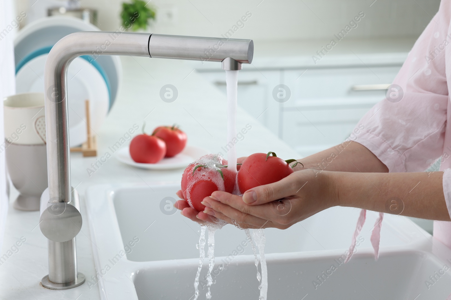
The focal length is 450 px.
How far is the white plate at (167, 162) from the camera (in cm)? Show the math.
Edges: (114, 154), (207, 153)
True span: about 25.1 cm
Apparent span = sqrt((207 - 114)^2 + (154 - 153)^2) = 93 px
Depth = focal length * true span / apparent span = 450 * 25.1 / 93 = 121.5 cm
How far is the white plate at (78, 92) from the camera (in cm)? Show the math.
Edges: (29, 60), (98, 129)
True span: about 28.1 cm
Apparent span = sqrt((98 - 29)^2 + (129 - 60)^2) = 98 px
Depth = focal length * true span / apparent span = 450 * 28.1 / 98 = 129.0 cm
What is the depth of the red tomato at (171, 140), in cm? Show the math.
Edges: (159, 126), (177, 154)
True span: about 9.1 cm
Apparent span = sqrt((177 - 159)^2 + (154 - 126)^2) = 33 px
Depth = focal length * true span / apparent span = 450 * 9.1 / 33 = 124.1 cm
